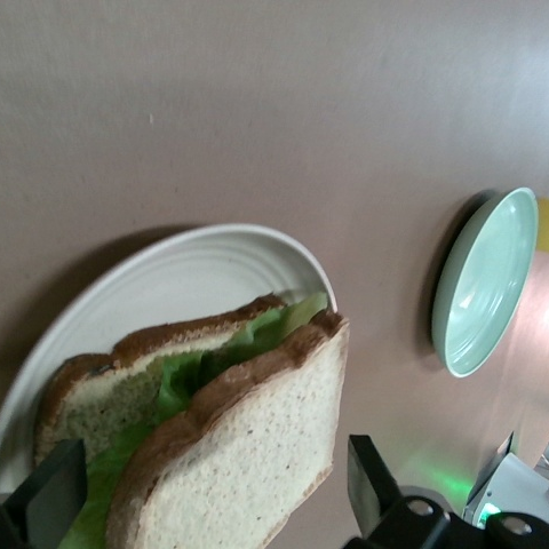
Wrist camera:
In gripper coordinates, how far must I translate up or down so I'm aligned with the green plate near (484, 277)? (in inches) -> 1.4 in up
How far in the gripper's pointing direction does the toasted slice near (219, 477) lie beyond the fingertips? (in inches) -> 0.5 in
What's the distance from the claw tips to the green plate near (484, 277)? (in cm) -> 41.7 cm
